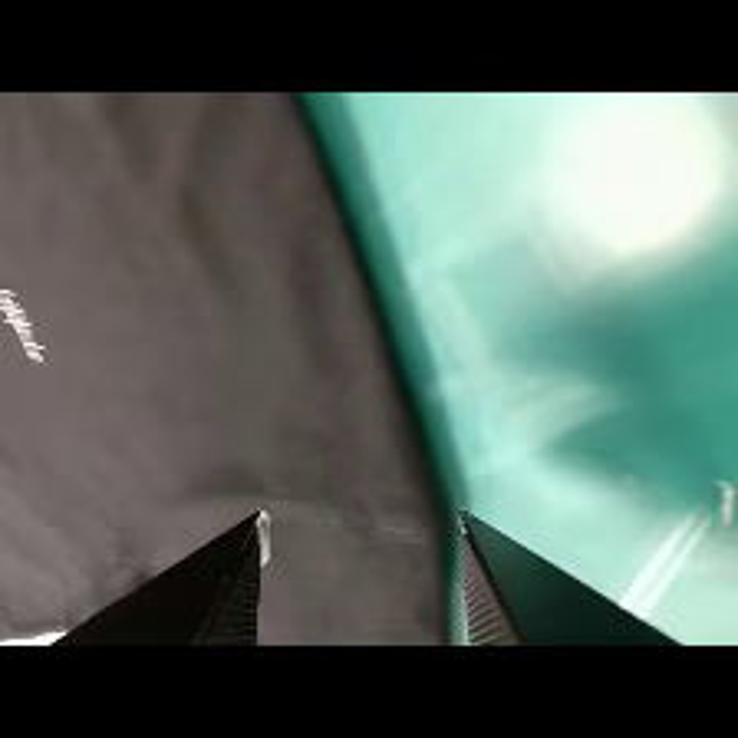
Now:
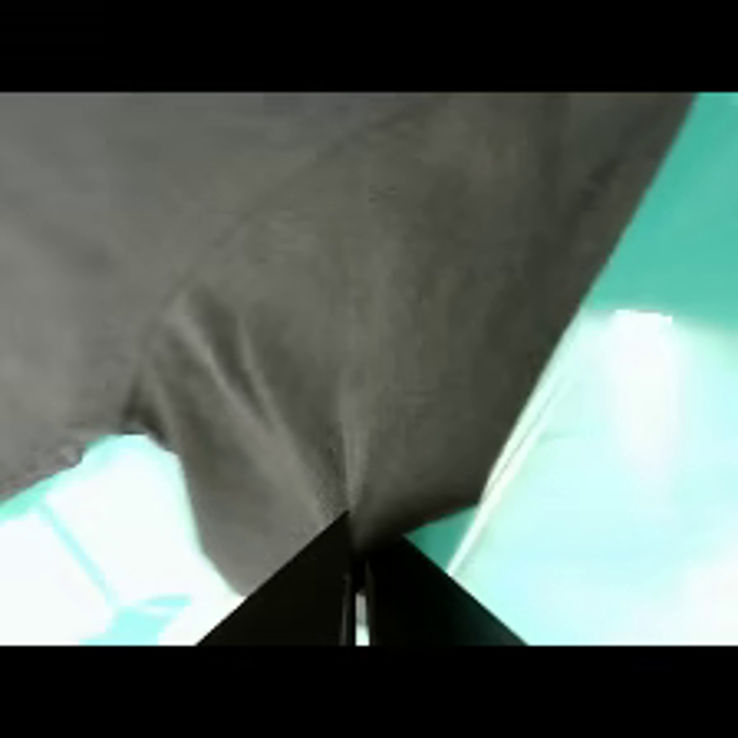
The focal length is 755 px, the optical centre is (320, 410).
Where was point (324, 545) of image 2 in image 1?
on the gripper
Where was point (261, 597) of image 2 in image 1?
on the gripper
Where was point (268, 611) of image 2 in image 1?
on the gripper
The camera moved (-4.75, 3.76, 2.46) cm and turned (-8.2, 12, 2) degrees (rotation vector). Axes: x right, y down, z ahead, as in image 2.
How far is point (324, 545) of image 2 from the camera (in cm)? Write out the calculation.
Same point in image 1: it moves with the camera, so can't triangulate
Depth ≈ 14.5 cm
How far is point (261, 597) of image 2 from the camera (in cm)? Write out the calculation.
Same point in image 1: it moves with the camera, so can't triangulate
Depth ≈ 12.2 cm
